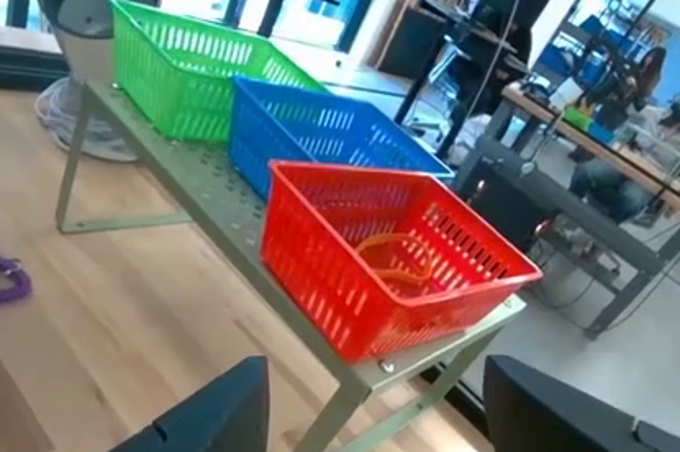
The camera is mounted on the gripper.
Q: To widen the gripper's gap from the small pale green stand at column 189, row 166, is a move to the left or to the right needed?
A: right
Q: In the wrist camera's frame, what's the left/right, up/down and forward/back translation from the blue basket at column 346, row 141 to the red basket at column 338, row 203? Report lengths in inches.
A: left 0.3 inches, down 2.9 inches, back 5.1 inches
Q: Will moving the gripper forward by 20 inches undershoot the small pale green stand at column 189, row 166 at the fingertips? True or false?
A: false
